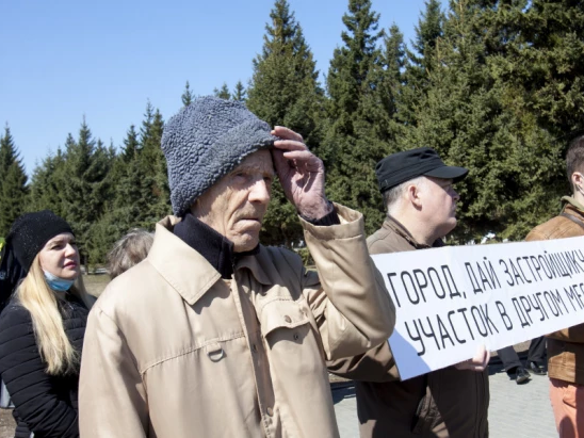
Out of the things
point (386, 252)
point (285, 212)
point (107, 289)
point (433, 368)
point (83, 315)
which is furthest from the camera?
point (285, 212)

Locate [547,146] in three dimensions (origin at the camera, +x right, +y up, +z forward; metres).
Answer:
(7.84, 2.23, 17.85)

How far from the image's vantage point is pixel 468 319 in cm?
256

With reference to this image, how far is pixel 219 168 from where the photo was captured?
1718 millimetres

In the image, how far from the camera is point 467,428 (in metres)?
2.51

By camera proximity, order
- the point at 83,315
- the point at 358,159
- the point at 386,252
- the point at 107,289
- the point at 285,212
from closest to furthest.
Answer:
the point at 107,289, the point at 386,252, the point at 83,315, the point at 285,212, the point at 358,159

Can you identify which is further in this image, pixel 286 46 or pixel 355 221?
pixel 286 46

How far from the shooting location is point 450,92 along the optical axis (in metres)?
21.4

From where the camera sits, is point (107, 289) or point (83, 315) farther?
point (83, 315)

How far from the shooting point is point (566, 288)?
323cm

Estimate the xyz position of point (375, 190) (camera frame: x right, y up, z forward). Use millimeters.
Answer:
(4287, 1474, 29994)

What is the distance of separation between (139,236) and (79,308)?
105cm

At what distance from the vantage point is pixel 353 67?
3691 centimetres

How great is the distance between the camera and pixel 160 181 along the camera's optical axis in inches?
923

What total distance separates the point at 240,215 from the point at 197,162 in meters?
0.20

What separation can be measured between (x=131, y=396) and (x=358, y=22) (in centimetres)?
3772

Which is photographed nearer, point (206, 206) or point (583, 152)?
point (206, 206)

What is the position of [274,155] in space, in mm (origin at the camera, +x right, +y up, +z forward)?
(-56, 204, 1876)

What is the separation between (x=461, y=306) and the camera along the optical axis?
2.58 m

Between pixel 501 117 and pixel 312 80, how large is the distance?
20872mm

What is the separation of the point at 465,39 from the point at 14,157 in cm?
4462

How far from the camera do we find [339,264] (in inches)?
69.9

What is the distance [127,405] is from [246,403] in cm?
31
